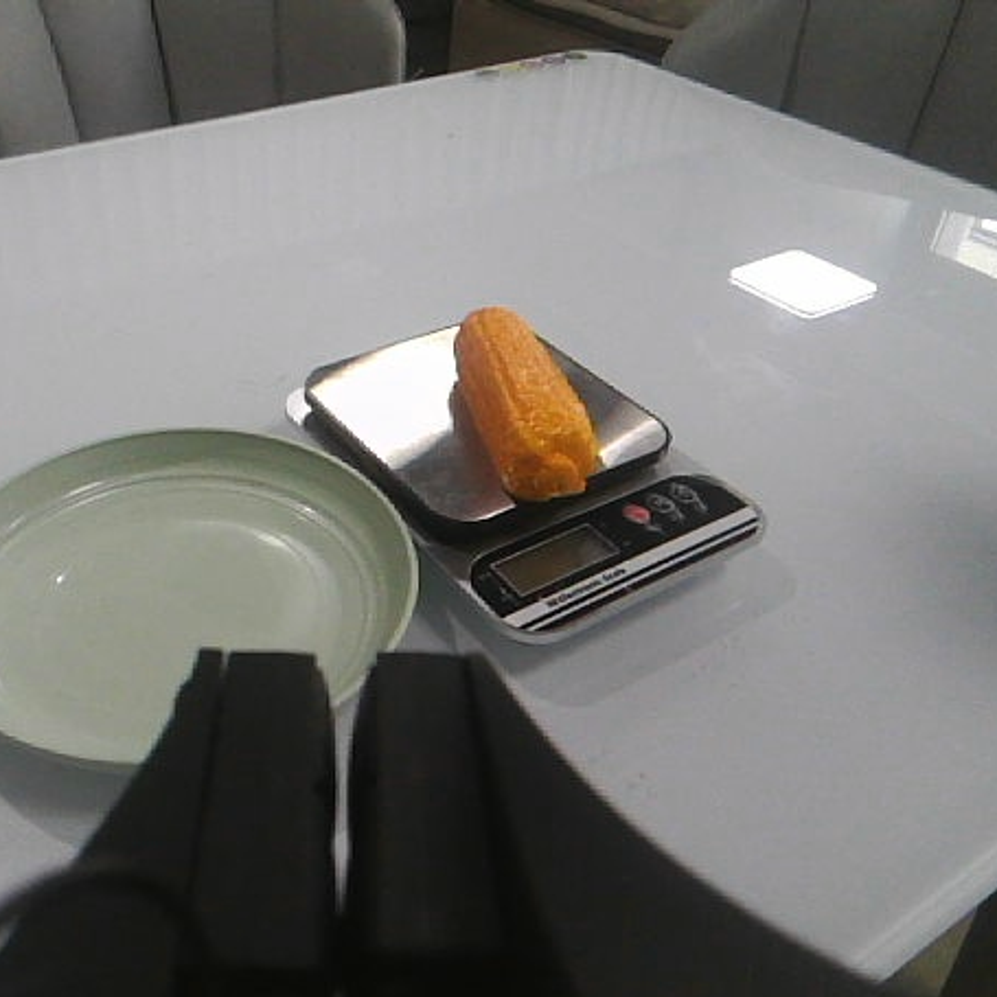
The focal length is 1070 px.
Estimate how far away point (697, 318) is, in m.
0.67
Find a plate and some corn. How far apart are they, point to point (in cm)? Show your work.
Plate: pixel (134, 553), depth ≈ 47.5 cm
Corn: pixel (529, 415), depth ≈ 44.7 cm
Gap across the image ≈ 18.0 cm
Depth gap = 47.5 - 44.7 = 2.8 cm
Total distance = sqrt(gap across the image^2 + depth gap^2) = sqrt(18.0^2 + 2.8^2) = 18.2 cm
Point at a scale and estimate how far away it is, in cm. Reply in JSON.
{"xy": [548, 568], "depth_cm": 44.9}
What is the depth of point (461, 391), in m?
0.53
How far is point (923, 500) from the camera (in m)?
0.53
